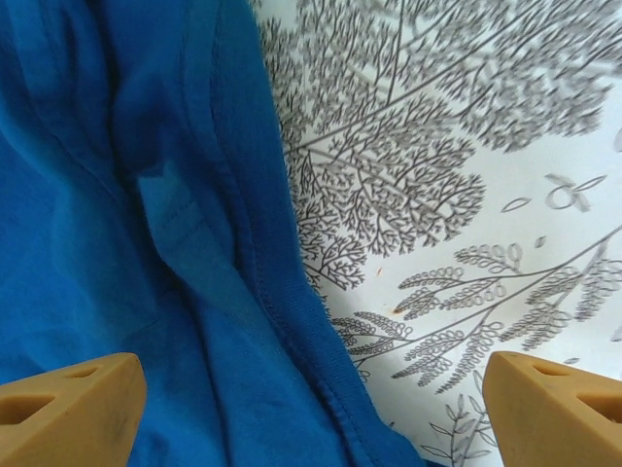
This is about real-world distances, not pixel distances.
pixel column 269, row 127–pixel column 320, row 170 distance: 2 centimeters
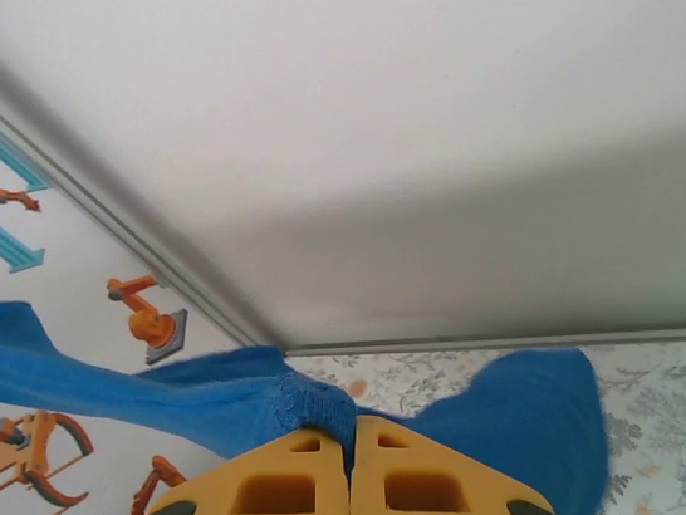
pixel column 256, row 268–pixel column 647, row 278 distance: 61 centimeters
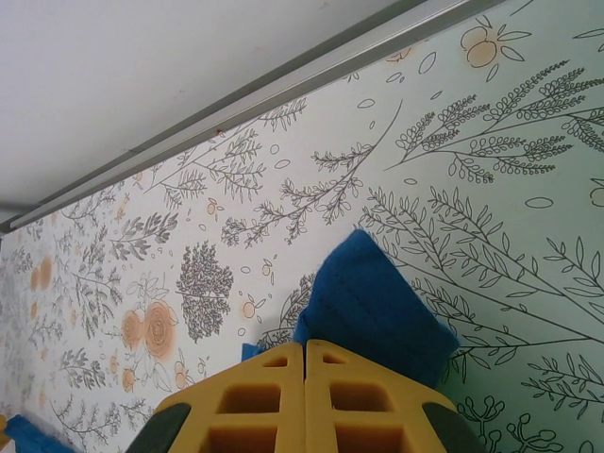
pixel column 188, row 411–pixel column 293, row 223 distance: 14 centimeters
